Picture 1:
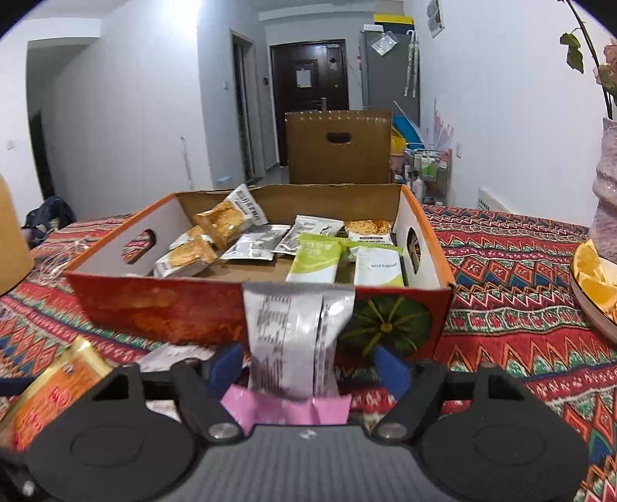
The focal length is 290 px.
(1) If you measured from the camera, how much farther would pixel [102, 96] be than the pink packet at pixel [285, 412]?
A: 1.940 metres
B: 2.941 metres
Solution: A
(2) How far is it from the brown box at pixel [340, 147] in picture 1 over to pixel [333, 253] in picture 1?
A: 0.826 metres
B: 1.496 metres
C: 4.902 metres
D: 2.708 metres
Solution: A
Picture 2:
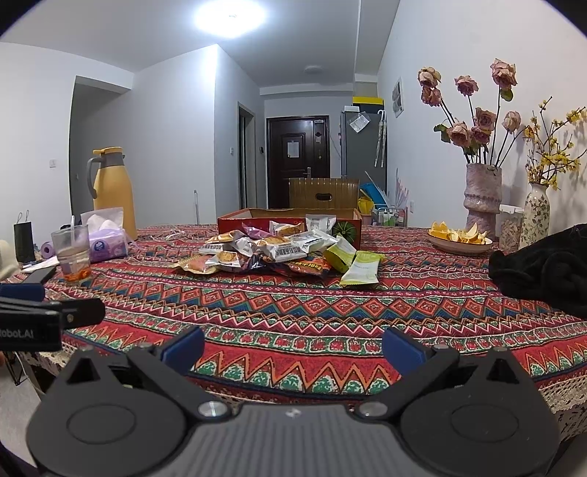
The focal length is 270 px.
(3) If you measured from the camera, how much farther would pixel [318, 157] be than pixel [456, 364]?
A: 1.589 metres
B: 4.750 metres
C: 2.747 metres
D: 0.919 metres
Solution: B
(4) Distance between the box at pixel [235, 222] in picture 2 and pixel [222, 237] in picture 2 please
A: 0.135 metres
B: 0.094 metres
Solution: B
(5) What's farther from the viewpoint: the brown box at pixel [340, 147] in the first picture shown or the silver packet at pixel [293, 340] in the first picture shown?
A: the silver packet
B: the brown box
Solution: B
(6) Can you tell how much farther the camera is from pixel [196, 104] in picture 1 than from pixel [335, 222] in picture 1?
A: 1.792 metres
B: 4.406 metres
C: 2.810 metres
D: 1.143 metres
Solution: A
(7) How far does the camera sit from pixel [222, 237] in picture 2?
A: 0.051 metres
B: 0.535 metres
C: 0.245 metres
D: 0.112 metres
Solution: B
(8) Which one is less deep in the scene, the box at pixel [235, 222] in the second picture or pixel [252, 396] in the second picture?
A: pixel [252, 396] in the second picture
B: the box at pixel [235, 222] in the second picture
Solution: A
